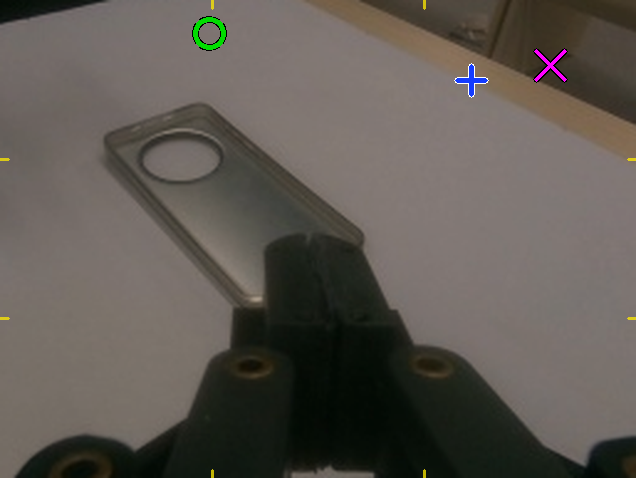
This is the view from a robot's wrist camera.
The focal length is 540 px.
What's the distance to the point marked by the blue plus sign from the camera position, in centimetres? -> Depth: 49.9cm.
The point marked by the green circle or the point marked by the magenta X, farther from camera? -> That's the point marked by the magenta X.
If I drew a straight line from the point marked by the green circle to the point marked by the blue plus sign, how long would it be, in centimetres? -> About 24.0cm, straight-line.
